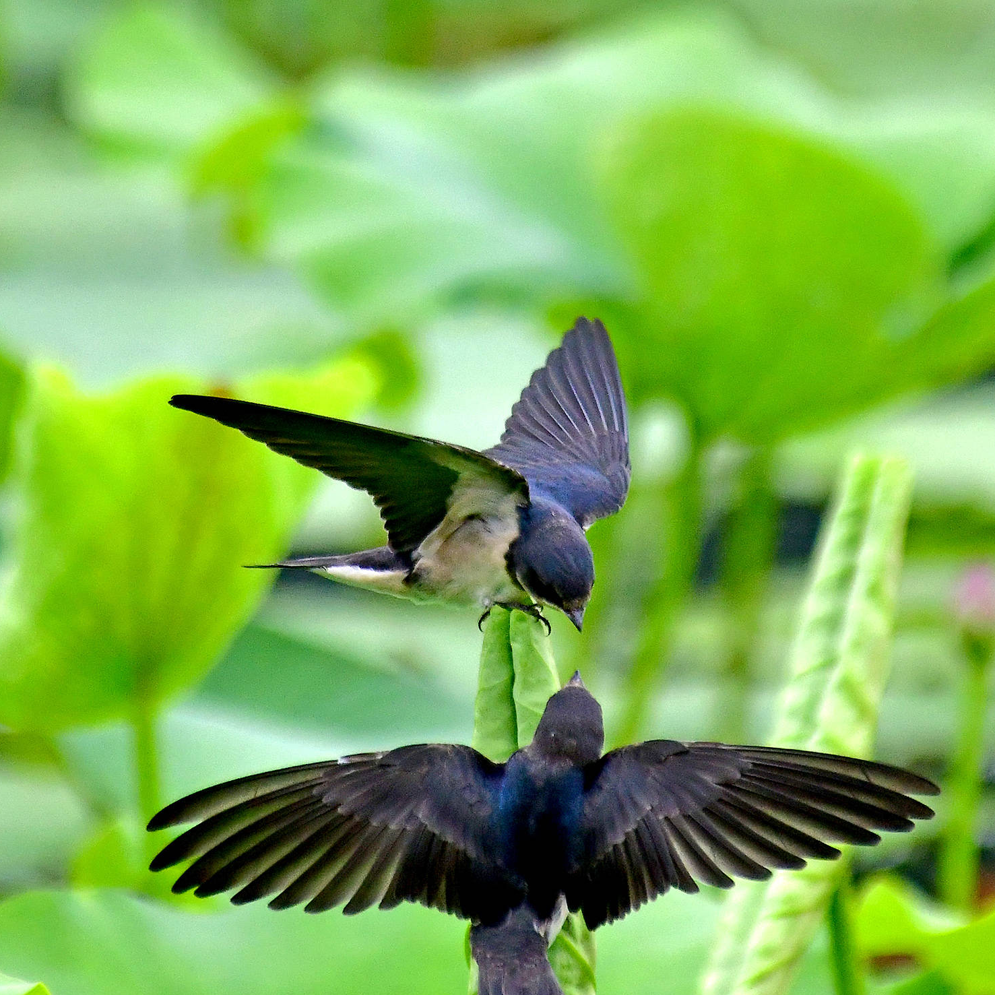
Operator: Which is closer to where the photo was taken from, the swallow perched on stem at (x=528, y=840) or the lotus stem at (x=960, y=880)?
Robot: The swallow perched on stem
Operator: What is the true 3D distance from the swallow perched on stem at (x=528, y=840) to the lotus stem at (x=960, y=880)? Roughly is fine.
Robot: 0.9 meters
